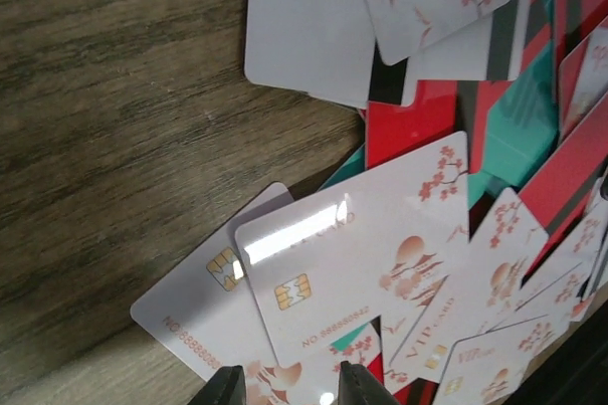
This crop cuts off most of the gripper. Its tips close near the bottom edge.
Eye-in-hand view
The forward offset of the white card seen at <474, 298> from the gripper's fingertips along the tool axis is 0.08 m.
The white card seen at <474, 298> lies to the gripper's right.
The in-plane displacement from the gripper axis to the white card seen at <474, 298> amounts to 0.08 m to the right and 0.02 m down.
